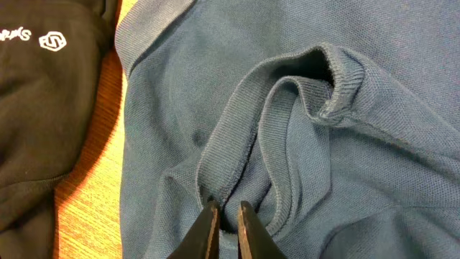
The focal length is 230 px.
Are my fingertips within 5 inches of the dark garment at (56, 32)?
Nope.

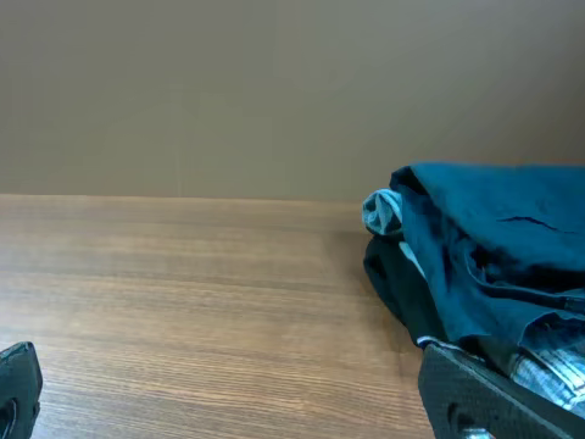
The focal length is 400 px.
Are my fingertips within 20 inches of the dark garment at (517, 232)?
Yep.

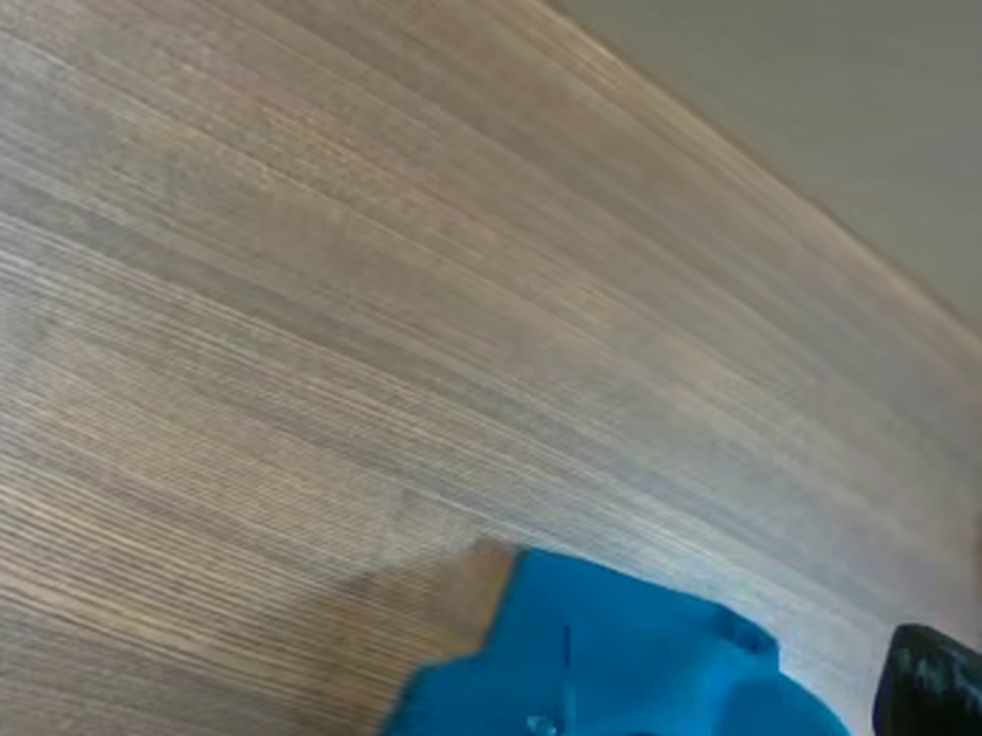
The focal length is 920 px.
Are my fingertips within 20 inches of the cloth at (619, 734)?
Yep.

